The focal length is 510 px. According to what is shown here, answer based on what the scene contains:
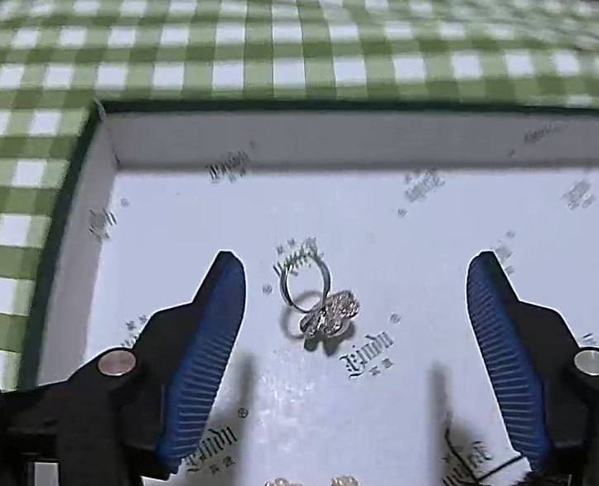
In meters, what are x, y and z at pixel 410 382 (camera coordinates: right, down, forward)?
(0.035, 0.047, 0.161)

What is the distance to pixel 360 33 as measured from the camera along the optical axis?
244mm

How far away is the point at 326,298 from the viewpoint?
17.5 cm

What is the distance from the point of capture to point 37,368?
0.424 feet

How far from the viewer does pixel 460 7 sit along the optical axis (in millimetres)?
297

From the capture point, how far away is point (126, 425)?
2.87 inches

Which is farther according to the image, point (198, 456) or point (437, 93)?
point (437, 93)

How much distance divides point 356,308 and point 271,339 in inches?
1.22

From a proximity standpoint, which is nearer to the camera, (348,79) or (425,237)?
(425,237)

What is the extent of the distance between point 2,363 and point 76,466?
12.2 centimetres

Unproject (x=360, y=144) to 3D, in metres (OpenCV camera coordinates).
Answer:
(0.024, -0.038, 0.194)

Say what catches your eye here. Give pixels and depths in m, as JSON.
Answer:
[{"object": "white tray floor", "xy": [524, 217], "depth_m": 0.194}]

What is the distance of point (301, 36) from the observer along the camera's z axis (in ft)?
0.80

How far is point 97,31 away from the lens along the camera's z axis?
24.2 cm

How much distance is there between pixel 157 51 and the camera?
9.32 inches

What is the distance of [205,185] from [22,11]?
17.9 cm

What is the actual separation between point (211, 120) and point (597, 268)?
16.3 cm

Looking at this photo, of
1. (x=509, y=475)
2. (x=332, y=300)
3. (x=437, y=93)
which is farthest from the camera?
(x=437, y=93)
